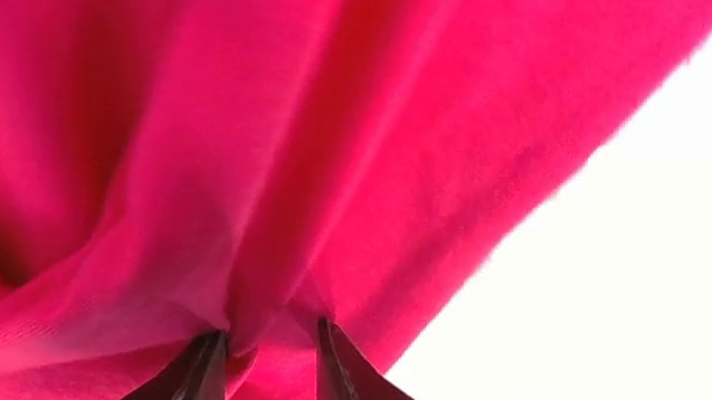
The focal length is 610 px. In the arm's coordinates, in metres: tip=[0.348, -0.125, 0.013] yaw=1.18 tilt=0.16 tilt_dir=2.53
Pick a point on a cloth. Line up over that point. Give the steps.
Cloth: at (90, 126)
Going straight down, the gripper lands at: (267, 335)
Error right in the picture: about -0.031 m
Error up in the picture: about 0.057 m
Picture right, in the arm's axes = (cos(yaw), sin(yaw)) = (cos(1.18), sin(1.18)) = (0.381, 0.925)
Picture up, in the arm's axes = (-sin(yaw), cos(yaw)) = (-0.925, 0.381)
Move = error right * picture right + error up * picture up = -0.031 * (0.381, 0.925) + 0.057 * (-0.925, 0.381) = (-0.065, -0.007) m
Target = tip + move = (0.348, -0.125) + (-0.065, -0.007) = (0.283, -0.132) m
Length of the move = sqrt((-0.065)^2 + (-0.007)^2) = 0.065 m
Lined up to begin with (within 0.02 m)? 0.065 >= 0.02, so no
